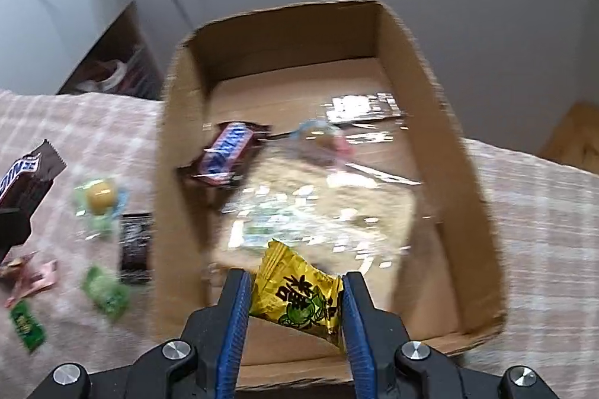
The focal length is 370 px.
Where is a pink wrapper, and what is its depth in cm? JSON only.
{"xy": [37, 279], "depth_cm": 24.2}
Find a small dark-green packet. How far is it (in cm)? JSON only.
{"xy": [26, 323], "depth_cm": 22.3}
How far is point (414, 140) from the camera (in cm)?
25.2
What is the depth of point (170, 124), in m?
0.23
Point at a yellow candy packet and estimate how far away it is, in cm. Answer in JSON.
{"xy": [297, 296], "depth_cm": 12.0}
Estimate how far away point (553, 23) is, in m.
0.45
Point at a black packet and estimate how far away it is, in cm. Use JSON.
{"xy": [135, 247], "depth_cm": 24.1}
